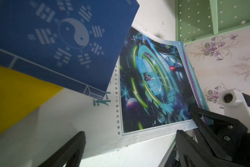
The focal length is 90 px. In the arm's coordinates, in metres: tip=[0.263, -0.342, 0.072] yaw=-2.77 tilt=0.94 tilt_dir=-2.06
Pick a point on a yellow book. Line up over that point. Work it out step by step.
Yellow book: pixel (21, 93)
Where the gripper would land: (110, 127)
Gap right in the image ≈ -0.076 m
Gap up in the image ≈ 0.041 m
Image right, in the arm's axes = (cos(yaw), sin(yaw)) = (cos(-2.77), sin(-2.77)) = (-0.932, -0.363)
Image up, in the arm's axes = (-sin(yaw), cos(yaw)) = (0.363, -0.932)
Move = gap right × image right + gap up × image up = -0.076 × (-0.932, -0.363) + 0.041 × (0.363, -0.932) = (0.086, -0.011) m
Goal = tip + move = (0.263, -0.342) + (0.086, -0.011) = (0.349, -0.353) m
Distance to move = √(0.086² + (-0.011)²) = 0.087 m
Lined up to begin with (within 0.02 m)? 0.087 ≥ 0.02, so no
